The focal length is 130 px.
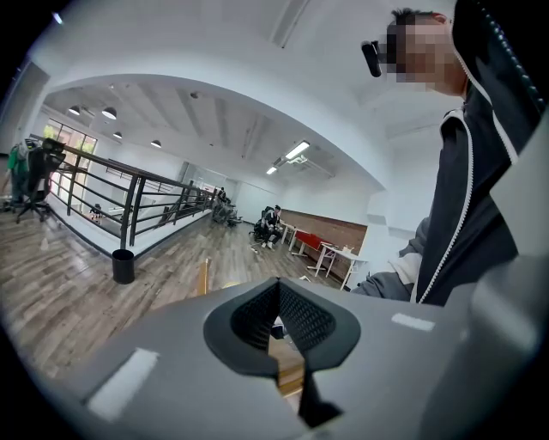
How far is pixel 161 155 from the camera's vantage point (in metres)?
4.665

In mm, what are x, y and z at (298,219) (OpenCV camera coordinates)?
(911, 173, 5012)

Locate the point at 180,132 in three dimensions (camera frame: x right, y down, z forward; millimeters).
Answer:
(-4420, -3827, 4576)

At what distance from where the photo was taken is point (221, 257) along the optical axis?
2.114m

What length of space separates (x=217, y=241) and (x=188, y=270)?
1432mm

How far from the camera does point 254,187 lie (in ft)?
18.266

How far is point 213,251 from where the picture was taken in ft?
7.223

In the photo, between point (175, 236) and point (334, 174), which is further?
point (334, 174)

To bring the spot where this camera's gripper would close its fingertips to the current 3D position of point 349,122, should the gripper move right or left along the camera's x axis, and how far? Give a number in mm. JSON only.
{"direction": "right", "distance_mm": 1115}

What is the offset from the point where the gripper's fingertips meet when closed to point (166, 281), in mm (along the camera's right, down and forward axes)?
(-1147, 641, 913)

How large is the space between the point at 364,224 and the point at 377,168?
1.267 meters

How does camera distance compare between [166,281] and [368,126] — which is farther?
[368,126]

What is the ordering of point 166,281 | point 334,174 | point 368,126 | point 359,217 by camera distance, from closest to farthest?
point 166,281, point 368,126, point 359,217, point 334,174

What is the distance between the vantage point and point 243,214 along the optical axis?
5.483m

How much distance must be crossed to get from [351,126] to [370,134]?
50.1 centimetres

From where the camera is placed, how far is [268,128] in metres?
3.508

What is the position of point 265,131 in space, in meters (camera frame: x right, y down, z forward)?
(-0.331, -2.681, 3.733)

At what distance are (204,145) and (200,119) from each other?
1.319m

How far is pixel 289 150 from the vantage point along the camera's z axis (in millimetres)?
3498

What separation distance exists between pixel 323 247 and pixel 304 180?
346.0 centimetres

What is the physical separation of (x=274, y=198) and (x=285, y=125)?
14.415ft

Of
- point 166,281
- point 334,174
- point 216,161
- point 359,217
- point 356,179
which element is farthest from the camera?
point 216,161

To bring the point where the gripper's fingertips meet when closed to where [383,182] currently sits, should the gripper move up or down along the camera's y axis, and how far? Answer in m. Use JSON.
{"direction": "up", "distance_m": 0.640}

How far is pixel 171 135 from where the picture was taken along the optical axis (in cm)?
444.1

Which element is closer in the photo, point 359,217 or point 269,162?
point 359,217

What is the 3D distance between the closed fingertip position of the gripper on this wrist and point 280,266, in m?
2.700

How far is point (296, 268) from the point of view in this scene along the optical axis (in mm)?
2787
